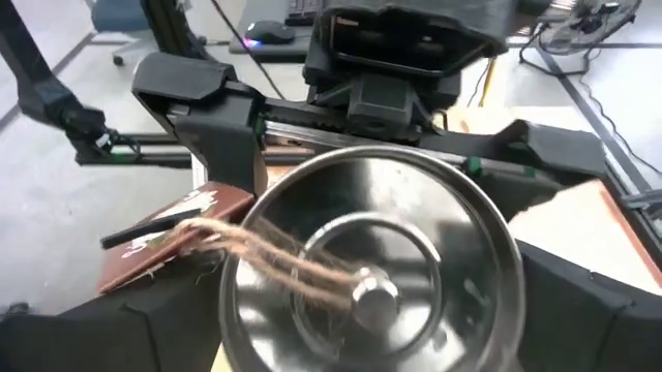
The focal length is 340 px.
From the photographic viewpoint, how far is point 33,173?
5.929 ft

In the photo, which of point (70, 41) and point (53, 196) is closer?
point (53, 196)

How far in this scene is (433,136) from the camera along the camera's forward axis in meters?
0.16

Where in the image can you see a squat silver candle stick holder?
(372, 270)

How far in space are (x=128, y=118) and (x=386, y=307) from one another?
7.588ft

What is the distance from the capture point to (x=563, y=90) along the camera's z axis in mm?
2213

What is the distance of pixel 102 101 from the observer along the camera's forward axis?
2100 mm

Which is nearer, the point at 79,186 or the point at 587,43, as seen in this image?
the point at 79,186

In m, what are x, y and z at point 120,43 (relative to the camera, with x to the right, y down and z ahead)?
(-1.591, -1.109, 2.539)

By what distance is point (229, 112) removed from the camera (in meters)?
0.14

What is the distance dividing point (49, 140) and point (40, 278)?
96.7 cm

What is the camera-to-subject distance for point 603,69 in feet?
7.74

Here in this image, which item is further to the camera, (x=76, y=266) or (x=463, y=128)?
(x=76, y=266)

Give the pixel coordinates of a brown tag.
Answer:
(177, 243)

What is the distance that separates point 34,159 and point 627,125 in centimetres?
345.6

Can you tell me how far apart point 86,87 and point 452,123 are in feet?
8.00

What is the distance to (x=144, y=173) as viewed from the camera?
1800mm

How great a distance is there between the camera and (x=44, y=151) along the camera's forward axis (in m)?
1.91

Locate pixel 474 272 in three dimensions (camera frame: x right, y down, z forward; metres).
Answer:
(0.039, 0.023, 0.090)
